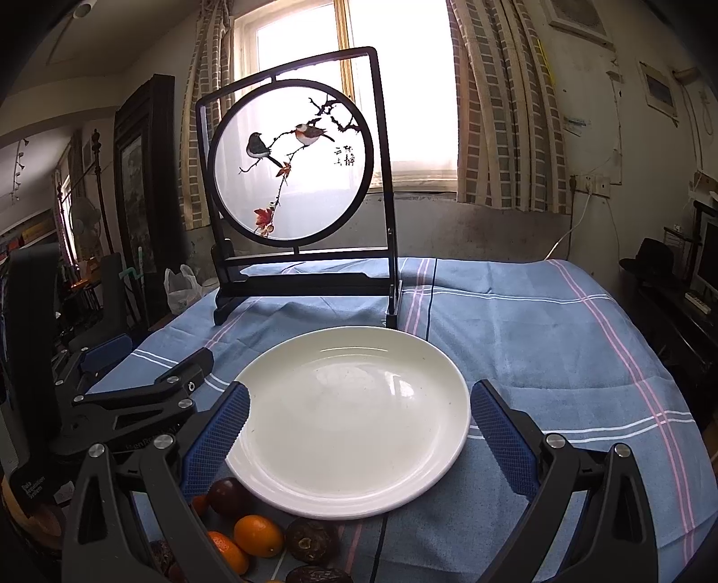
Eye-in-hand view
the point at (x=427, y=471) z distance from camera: 7.5 inches
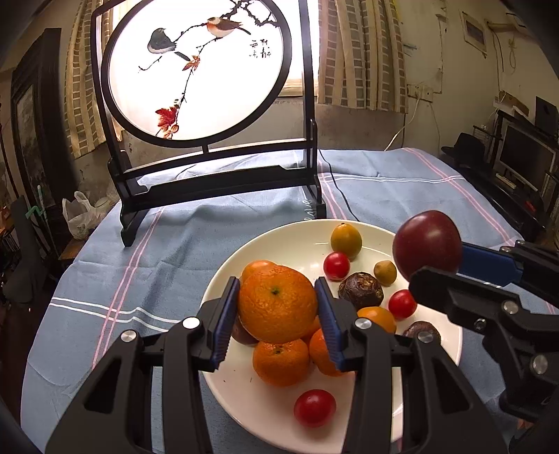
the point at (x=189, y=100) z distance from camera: 10.3 inches
